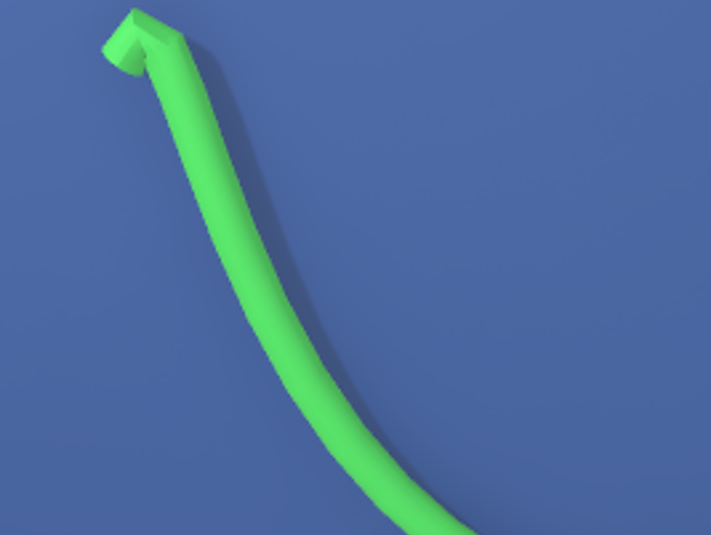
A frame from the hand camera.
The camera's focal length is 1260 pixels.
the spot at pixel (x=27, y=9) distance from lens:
17 cm.
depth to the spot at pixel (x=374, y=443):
18 cm.
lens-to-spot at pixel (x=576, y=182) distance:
17 cm.
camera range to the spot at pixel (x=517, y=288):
18 cm.
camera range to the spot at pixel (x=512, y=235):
17 cm.
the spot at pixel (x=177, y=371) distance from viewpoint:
19 cm.
